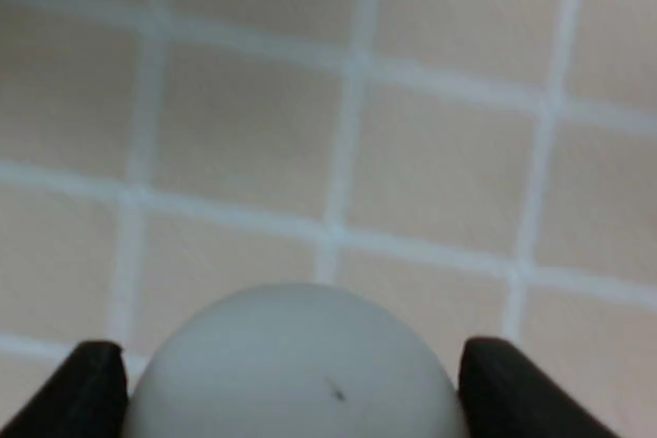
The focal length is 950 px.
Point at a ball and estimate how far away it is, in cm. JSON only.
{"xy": [296, 429], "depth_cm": 9.0}
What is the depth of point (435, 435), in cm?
9.6
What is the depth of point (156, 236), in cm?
22.4
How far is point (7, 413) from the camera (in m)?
0.228
